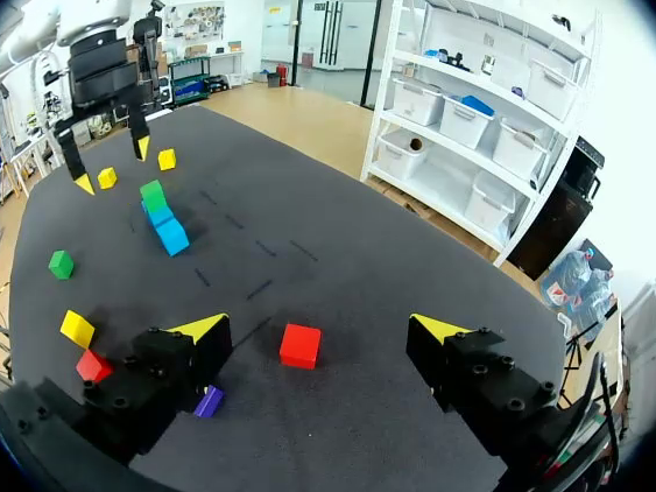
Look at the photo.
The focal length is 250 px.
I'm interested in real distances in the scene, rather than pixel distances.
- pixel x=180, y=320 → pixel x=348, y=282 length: 7.5 inches.
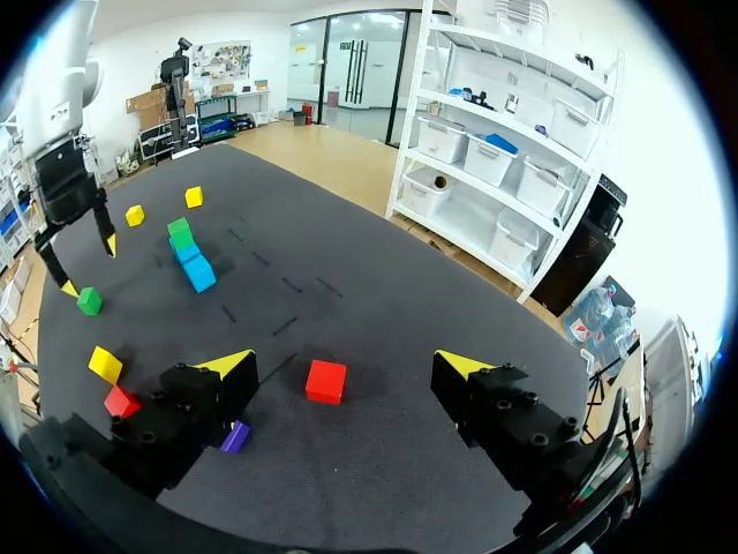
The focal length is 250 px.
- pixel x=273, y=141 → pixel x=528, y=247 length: 117.9 inches.
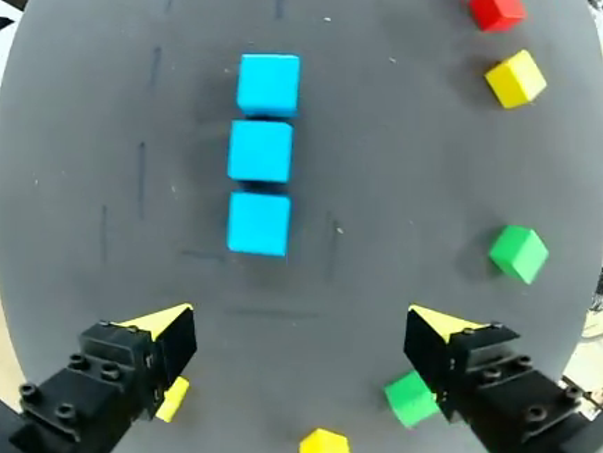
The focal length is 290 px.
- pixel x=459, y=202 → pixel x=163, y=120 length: 8.2 inches.
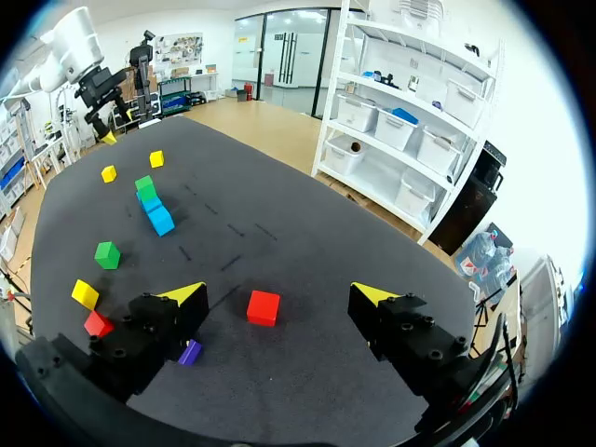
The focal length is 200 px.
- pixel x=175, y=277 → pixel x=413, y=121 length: 60.8 inches.
